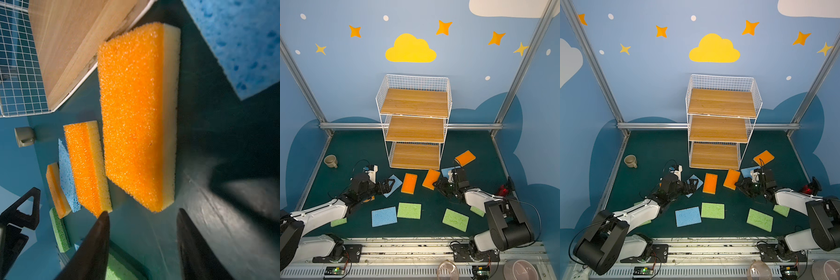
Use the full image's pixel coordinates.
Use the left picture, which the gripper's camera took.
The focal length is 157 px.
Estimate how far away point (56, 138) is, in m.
0.372
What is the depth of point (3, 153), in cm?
62.8
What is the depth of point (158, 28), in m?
0.085
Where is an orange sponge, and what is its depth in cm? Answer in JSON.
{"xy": [132, 116], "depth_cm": 11.0}
